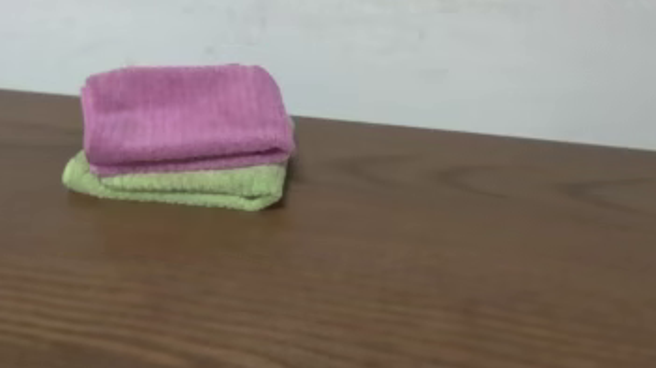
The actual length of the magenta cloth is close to 15.3 centimetres.
